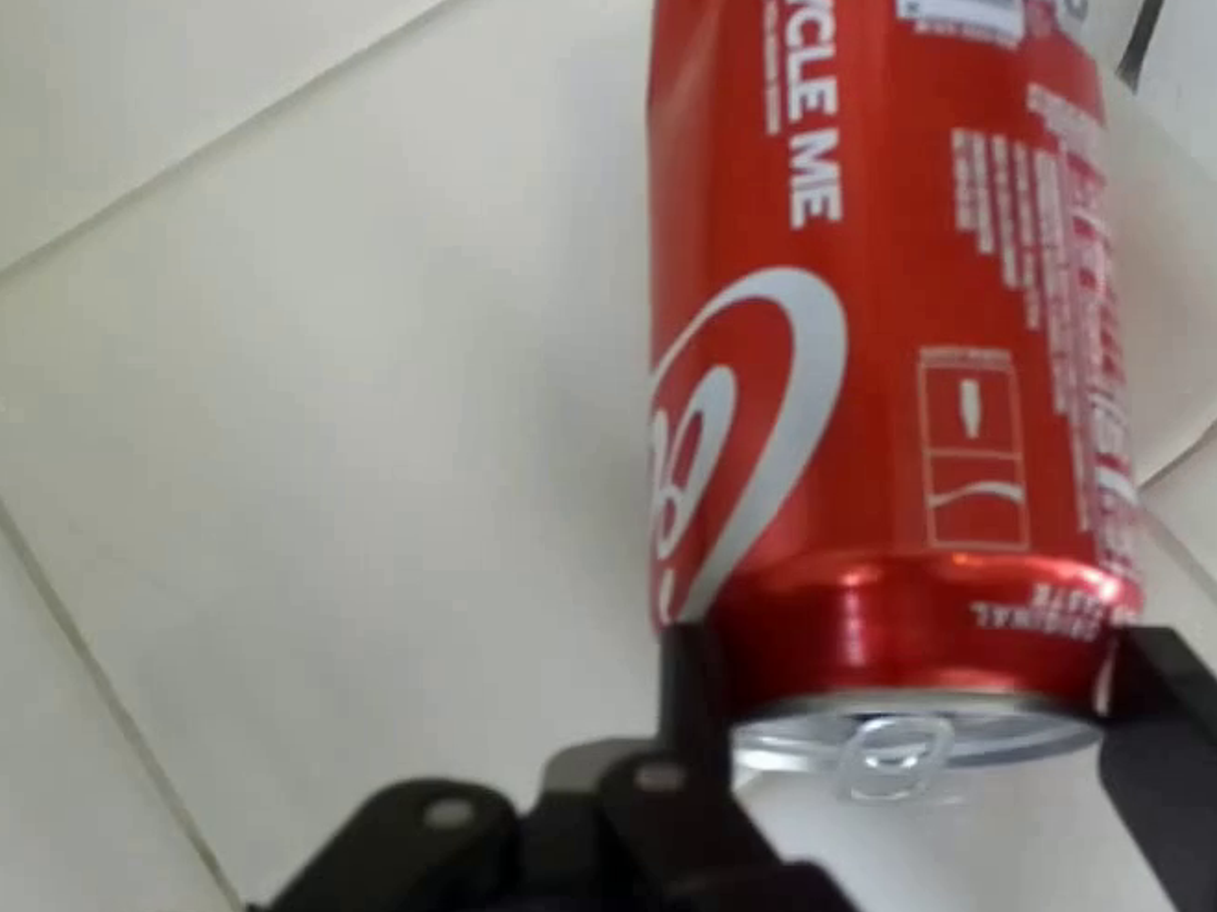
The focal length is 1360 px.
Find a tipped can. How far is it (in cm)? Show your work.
Position in the image: (891, 298)
Edges: (651, 331), (1115, 329)
Size in the image = √((1115 - 651)² + (331 - 329)²) = 464 px
Actual size ≈ 6.0 cm
Distance from the camera = focal length · actual size / size in the image = 1360 · 6.0 / 464 = 17.6 cm
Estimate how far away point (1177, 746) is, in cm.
14.4
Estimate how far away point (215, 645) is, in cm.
22.9
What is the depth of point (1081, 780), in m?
0.212
